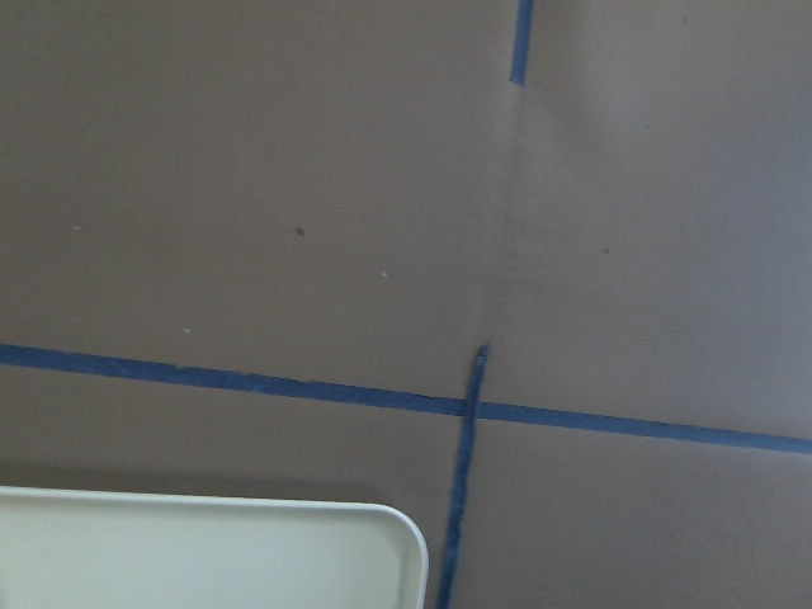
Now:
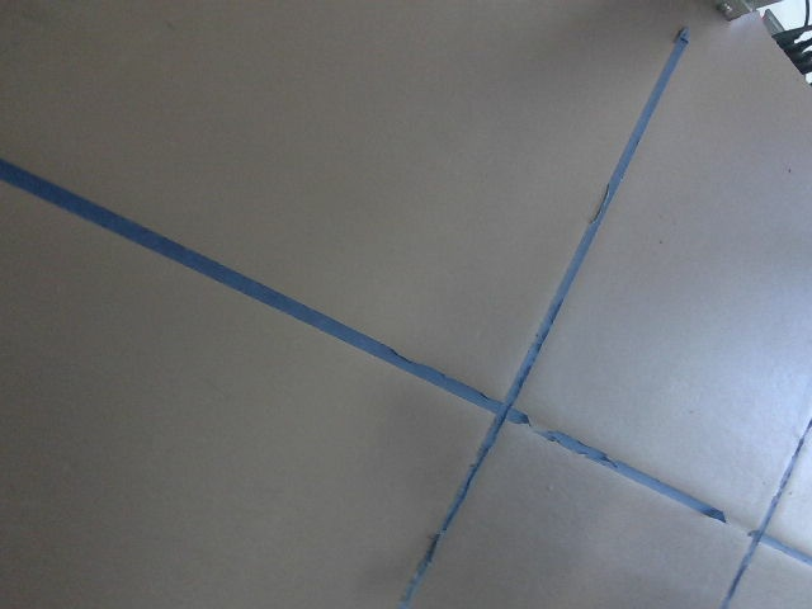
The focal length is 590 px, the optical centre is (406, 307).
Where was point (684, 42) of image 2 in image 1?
out of view
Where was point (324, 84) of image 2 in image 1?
[718, 248]
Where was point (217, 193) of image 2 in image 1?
[679, 372]
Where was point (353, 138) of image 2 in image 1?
[753, 280]
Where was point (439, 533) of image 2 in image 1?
out of view
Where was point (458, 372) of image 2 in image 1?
out of view
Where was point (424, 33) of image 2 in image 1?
[770, 169]
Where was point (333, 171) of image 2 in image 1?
[749, 314]
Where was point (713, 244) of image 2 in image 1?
out of view
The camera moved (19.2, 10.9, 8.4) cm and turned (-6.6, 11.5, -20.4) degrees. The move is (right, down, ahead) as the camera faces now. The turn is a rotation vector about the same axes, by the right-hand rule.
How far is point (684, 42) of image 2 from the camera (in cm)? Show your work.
Same point in image 1: out of view, so can't triangulate
Depth by eye ≈ 47.6 cm
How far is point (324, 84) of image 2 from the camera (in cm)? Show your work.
Same point in image 1: (718, 248)
Lens distortion: small
Without the rotation = (718, 248) rotated by (6.6, -11.5, 20.4) degrees = (595, 272)
Shift in x = 595 - 324 = 271 px
Pixels from centre = 595 - 406 = 189 px
Depth = (focal length * move right - pixels from centre * move ahead) / shift = (590 * 19.2 - 189 * 8.4) / 271 = (11328 - 1587.6) / 271 = 9740.4 / 271 = 35.9 cm
